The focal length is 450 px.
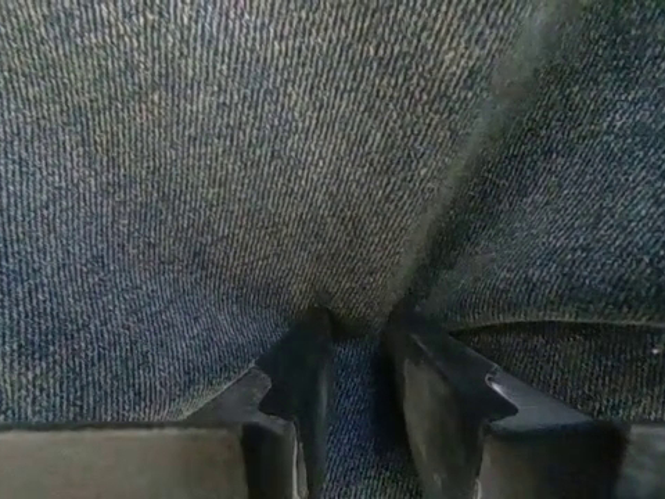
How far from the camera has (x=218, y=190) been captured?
0.100m

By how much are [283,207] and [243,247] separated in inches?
0.56

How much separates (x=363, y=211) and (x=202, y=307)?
0.047 metres

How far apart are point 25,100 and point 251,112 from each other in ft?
0.160

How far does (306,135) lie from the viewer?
95 mm

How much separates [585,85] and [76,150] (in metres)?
0.110

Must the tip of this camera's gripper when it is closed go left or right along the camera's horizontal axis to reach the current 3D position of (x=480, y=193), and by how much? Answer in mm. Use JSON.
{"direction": "right", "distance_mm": 27}

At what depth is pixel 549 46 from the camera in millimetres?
91

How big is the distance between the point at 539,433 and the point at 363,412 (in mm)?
74

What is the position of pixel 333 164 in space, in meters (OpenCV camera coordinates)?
(0.000, -0.019, 0.098)

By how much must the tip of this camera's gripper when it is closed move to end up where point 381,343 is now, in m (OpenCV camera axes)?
(0.006, 0.004, 0.006)

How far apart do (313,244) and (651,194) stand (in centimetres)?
7.4

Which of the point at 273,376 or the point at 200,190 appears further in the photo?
the point at 200,190

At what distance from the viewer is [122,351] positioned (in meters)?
0.109

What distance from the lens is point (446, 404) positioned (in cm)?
6.9

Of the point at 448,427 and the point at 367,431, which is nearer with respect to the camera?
the point at 448,427

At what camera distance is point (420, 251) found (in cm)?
10.9

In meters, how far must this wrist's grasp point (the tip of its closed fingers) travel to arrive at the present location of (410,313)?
0.015

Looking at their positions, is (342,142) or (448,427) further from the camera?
(342,142)

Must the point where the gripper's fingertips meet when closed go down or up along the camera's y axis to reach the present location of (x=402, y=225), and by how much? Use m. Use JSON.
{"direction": "up", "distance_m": 0.026}

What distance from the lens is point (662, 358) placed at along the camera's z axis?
105 millimetres

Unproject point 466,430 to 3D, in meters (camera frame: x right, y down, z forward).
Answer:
(0.019, 0.025, 0.063)

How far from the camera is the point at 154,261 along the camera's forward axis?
0.107 meters

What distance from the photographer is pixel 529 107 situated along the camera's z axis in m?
0.098

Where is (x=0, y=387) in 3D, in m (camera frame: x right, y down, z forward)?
(-0.082, 0.034, 0.107)
